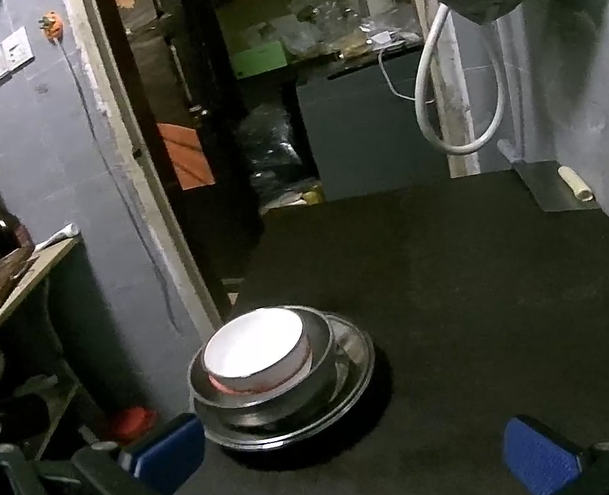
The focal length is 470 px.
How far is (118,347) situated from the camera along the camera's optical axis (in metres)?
1.317

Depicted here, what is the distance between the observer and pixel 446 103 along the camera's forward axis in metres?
0.940

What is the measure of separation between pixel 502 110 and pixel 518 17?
0.641 ft

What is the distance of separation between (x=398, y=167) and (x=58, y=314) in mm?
1120

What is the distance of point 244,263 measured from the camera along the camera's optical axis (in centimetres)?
202.6

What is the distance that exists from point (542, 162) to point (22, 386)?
1386 mm

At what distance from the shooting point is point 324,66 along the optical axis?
82.11 inches

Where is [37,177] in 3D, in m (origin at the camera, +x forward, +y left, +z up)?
(1.084, 0.705, 0.200)

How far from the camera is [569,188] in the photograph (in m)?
0.594

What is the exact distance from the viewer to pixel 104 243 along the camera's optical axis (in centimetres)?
116.1

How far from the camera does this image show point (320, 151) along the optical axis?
1.425 m

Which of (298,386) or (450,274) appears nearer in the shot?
(298,386)

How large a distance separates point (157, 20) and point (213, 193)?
0.763 metres

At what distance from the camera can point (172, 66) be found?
1721 millimetres

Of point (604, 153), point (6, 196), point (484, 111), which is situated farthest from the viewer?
point (6, 196)

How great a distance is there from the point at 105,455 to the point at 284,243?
61.2 centimetres

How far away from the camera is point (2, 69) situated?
93.8 cm

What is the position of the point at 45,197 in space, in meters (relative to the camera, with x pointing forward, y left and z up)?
(1.110, 0.688, 0.148)

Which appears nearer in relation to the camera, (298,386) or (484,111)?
(298,386)

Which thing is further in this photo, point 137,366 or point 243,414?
point 137,366

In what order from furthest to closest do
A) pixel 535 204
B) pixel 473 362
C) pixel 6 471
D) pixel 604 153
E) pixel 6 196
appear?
pixel 6 196 → pixel 535 204 → pixel 604 153 → pixel 473 362 → pixel 6 471

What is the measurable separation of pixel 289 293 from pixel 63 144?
2.687 feet

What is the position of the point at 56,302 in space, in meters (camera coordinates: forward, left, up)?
(1.250, 0.742, -0.141)
